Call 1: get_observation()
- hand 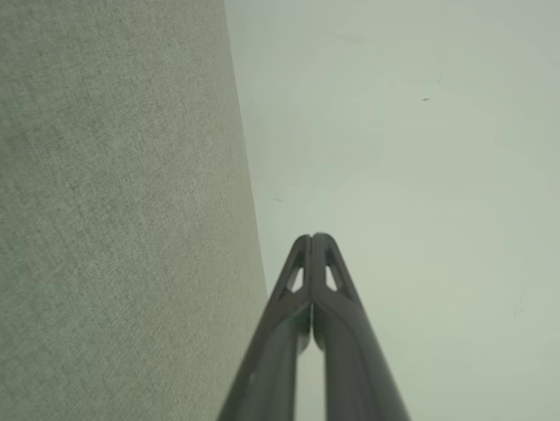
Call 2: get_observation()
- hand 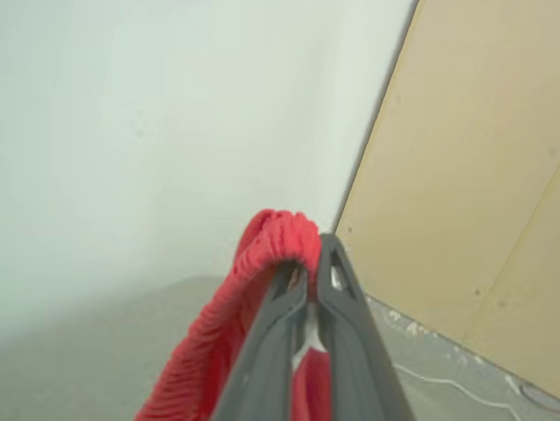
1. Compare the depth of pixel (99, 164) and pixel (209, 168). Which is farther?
pixel (209, 168)
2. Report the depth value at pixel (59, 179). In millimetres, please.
509
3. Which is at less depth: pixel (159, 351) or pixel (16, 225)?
pixel (159, 351)
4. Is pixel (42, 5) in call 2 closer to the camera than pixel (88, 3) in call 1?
No.
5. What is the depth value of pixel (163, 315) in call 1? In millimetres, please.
250
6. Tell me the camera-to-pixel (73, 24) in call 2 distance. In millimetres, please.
455
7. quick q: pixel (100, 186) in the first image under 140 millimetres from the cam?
No.
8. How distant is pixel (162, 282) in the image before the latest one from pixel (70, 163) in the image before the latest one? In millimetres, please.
105
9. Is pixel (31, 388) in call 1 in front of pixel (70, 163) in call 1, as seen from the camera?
Yes.
